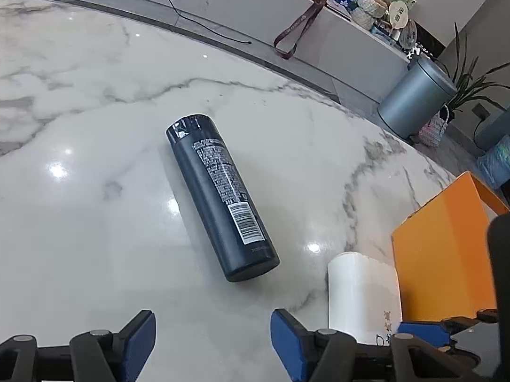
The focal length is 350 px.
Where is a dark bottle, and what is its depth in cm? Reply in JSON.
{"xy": [241, 243], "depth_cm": 22.1}
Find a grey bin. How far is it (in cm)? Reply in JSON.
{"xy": [424, 91], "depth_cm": 130.3}
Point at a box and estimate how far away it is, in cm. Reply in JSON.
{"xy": [442, 262], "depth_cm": 25.6}
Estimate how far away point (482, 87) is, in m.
1.399
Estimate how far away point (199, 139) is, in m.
0.256
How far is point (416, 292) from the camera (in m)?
0.276
